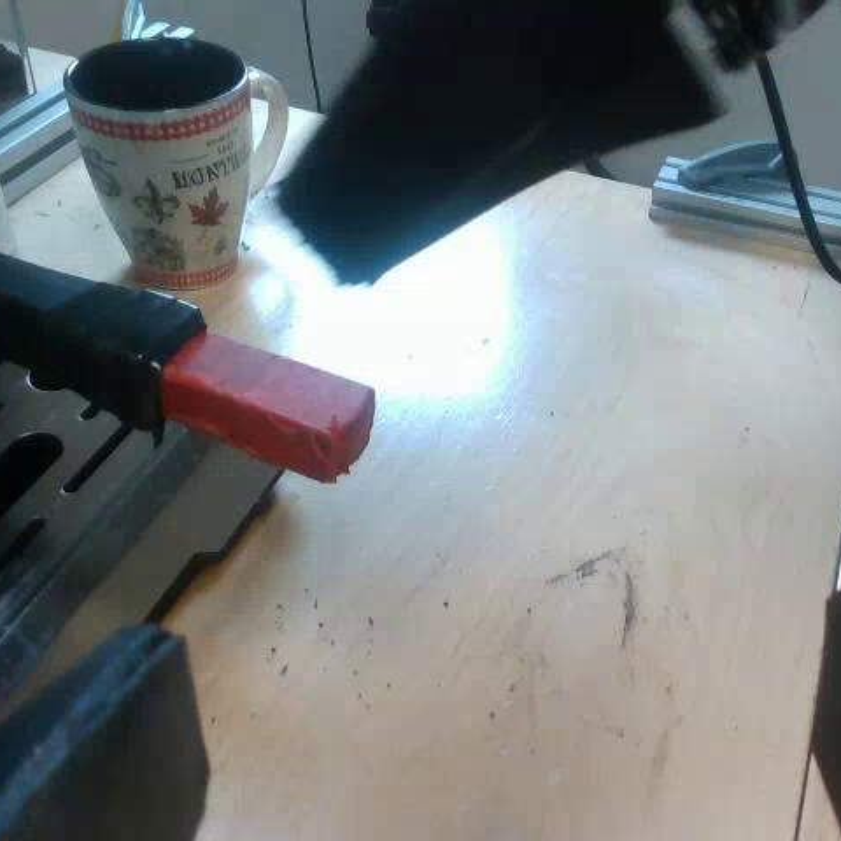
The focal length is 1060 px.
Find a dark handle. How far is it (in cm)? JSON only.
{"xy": [28, 316], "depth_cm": 25.0}
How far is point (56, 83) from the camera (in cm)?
65.9
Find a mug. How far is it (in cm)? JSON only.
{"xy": [169, 158], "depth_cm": 47.4}
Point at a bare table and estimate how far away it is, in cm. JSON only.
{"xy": [598, 526], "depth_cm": 42.5}
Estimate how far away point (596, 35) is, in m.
0.174
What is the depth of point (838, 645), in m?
0.114
